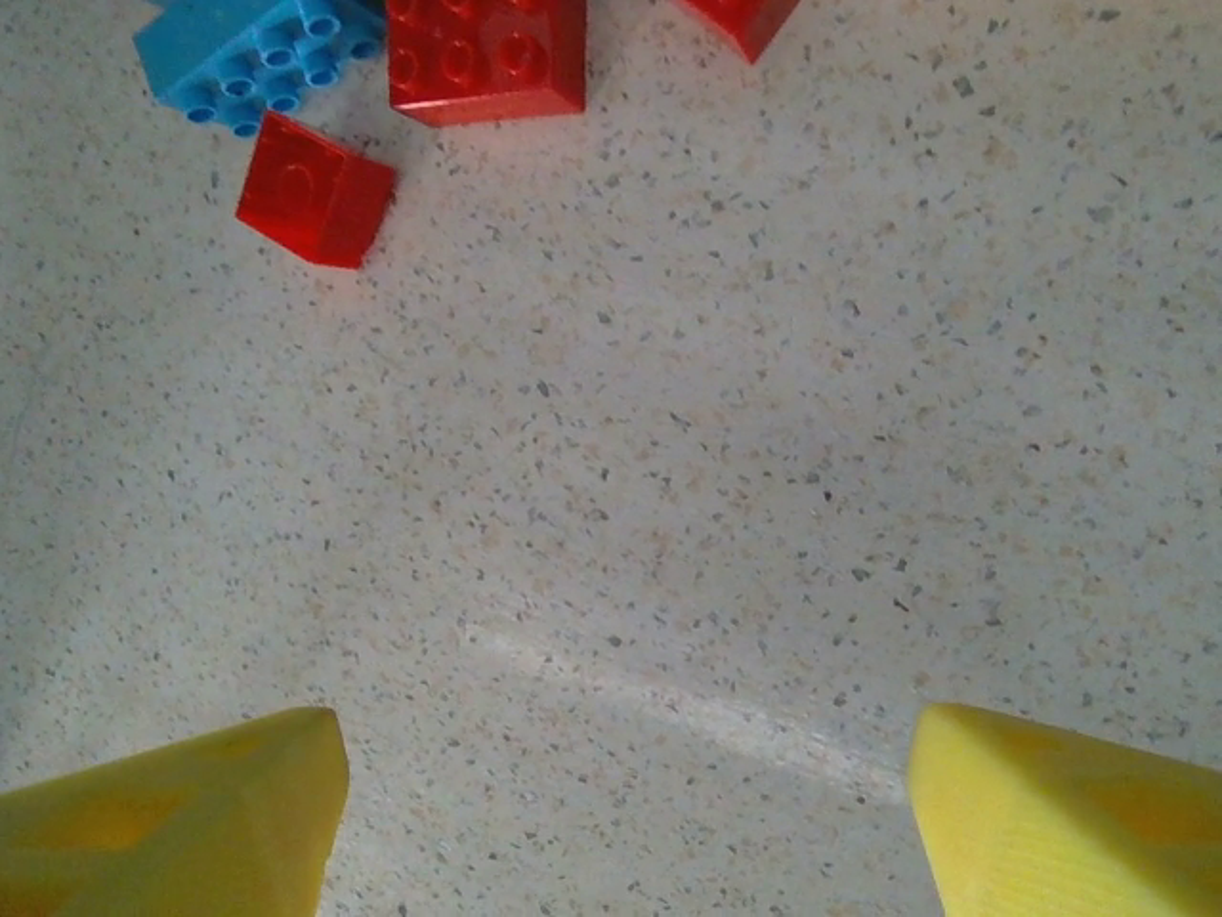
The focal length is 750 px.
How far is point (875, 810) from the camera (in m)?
0.194
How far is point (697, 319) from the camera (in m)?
0.192
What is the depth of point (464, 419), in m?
0.222
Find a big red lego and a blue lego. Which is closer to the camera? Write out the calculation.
Big red lego: at (487, 52), depth ~ 18.1 cm
Blue lego: at (249, 58), depth ~ 20.2 cm
Compare the depths: 18.1 < 20.2
Answer: big red lego
